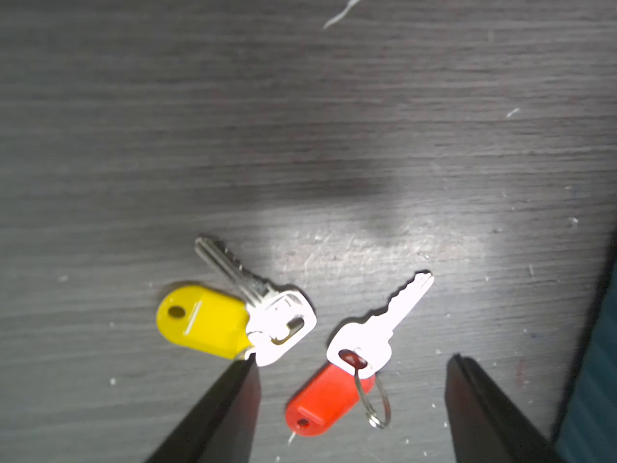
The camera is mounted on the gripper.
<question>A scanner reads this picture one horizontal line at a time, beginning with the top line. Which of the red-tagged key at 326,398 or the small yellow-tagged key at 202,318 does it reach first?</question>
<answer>the small yellow-tagged key</answer>
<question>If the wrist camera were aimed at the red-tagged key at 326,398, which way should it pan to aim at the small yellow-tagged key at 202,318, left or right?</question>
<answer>left</answer>
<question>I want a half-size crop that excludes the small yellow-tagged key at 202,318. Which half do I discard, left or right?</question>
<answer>left</answer>
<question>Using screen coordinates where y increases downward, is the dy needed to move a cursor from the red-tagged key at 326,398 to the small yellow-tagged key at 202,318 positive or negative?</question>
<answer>negative</answer>
